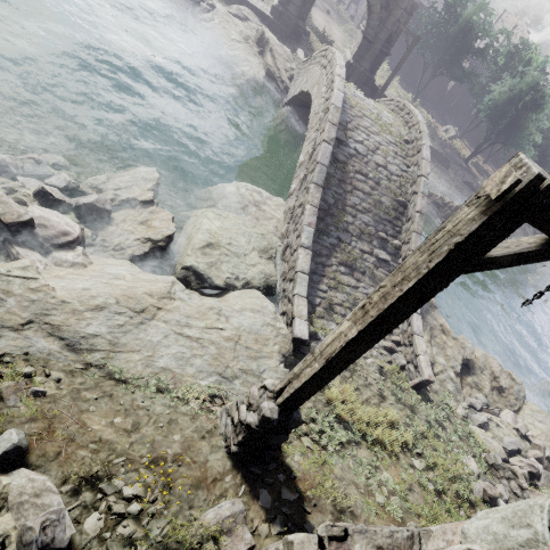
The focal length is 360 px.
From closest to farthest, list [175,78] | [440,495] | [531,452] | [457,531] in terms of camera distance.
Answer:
[457,531], [440,495], [531,452], [175,78]

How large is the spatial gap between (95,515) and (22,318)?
3.18 metres

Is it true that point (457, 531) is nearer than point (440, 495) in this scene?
Yes

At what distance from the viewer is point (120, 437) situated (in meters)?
4.36

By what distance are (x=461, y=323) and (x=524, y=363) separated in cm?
601

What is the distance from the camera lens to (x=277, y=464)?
16.3ft

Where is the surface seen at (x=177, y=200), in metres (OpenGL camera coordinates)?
(-2.82, 2.13, -11.29)

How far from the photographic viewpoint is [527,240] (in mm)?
2747

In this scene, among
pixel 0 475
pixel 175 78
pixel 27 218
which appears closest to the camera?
pixel 0 475

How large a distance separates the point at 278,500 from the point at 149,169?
8.65 metres

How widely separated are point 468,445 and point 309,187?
25.9 ft

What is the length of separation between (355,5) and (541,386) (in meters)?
56.3

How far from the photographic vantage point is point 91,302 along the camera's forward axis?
606 centimetres

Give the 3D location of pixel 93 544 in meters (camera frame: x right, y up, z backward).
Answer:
(-1.68, -2.52, -3.37)

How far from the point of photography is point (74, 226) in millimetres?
7442

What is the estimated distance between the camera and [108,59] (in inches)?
618

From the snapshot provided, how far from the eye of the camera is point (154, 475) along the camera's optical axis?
4087 millimetres

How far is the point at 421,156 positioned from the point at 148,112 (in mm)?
10087

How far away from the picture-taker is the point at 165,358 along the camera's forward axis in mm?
6008

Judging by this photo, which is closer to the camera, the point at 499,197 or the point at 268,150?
the point at 499,197

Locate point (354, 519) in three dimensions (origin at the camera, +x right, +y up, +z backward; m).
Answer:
(1.14, -3.50, -4.84)

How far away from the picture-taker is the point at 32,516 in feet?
10.6

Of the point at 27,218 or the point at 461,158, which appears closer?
the point at 27,218
